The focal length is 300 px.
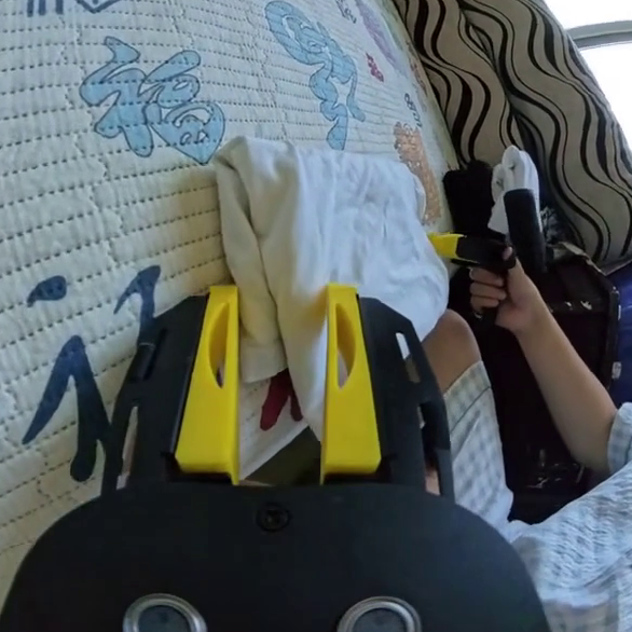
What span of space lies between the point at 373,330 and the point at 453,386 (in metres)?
0.26

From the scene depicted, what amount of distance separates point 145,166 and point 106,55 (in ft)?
0.19

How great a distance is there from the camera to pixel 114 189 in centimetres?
9.0

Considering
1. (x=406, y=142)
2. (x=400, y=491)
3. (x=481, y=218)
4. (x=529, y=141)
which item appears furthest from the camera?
(x=529, y=141)

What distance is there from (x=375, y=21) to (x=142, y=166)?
50.0 cm

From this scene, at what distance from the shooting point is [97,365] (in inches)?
3.44

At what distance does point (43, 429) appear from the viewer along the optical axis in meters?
0.07

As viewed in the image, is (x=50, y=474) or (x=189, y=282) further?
(x=189, y=282)

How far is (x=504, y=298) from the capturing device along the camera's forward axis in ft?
1.09

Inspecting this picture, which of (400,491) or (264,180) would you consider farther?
(264,180)

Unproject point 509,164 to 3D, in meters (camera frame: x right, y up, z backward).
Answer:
(0.301, 0.216, -0.370)

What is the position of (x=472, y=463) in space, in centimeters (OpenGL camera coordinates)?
(15.5, -14.6, -26.0)

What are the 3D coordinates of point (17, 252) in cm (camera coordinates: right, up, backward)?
(-9.6, 1.7, -6.5)

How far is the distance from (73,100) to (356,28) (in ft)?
1.18

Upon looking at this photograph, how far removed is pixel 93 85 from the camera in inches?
2.94

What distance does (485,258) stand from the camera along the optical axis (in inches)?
12.19

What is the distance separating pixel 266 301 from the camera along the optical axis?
13.1 centimetres

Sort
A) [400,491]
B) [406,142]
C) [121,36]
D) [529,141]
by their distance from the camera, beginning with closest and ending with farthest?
1. [400,491]
2. [121,36]
3. [406,142]
4. [529,141]

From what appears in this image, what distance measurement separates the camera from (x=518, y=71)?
48.1cm

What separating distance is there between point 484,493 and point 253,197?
1.039 feet

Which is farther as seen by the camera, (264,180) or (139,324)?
(264,180)

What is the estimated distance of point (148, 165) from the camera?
0.10 m

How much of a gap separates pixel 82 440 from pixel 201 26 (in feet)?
0.68
